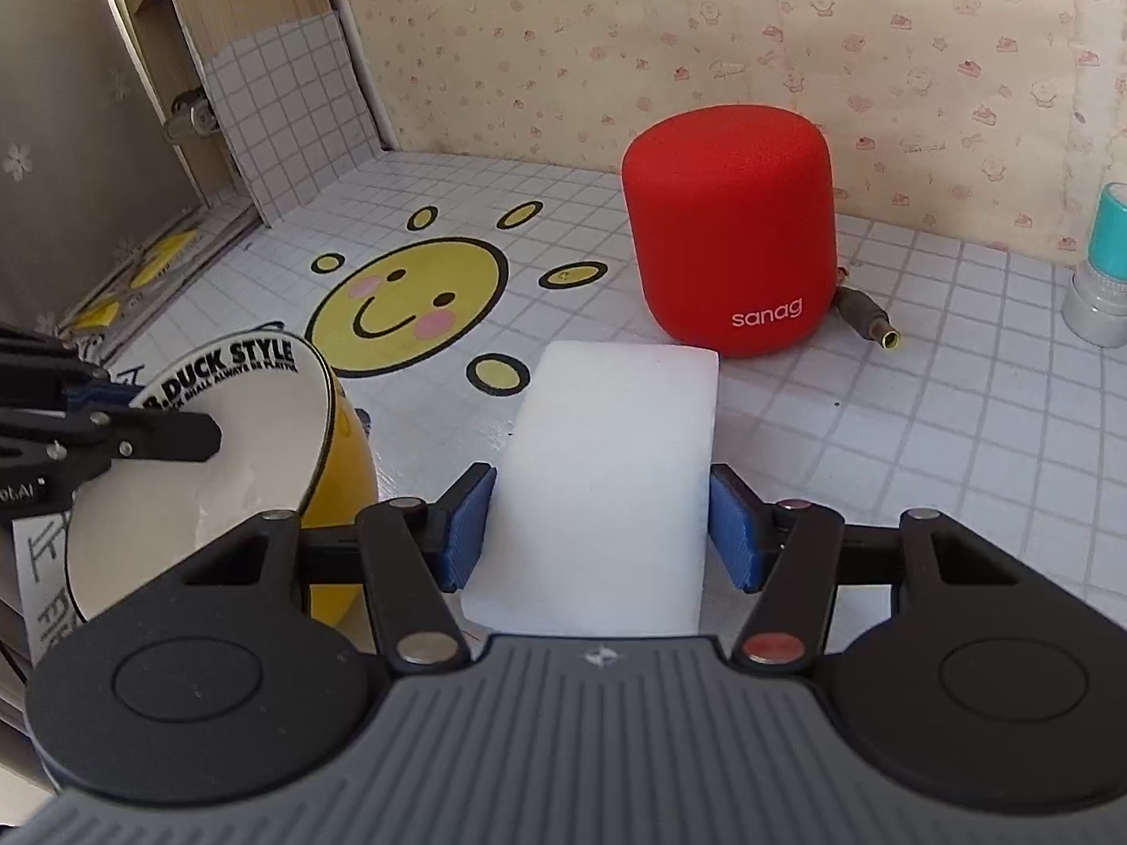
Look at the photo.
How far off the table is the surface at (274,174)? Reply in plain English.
Its height is 0.040 m.
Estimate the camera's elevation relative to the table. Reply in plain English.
It's 0.160 m up.
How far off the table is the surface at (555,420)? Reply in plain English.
It's 0.050 m up.
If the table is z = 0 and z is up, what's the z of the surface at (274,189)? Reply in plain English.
Its height is 0.028 m.
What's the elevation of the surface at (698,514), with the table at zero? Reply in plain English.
It's 0.045 m up.
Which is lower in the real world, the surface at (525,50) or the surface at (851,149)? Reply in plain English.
The surface at (851,149) is lower.
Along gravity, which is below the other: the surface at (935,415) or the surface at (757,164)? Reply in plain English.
It's the surface at (935,415).
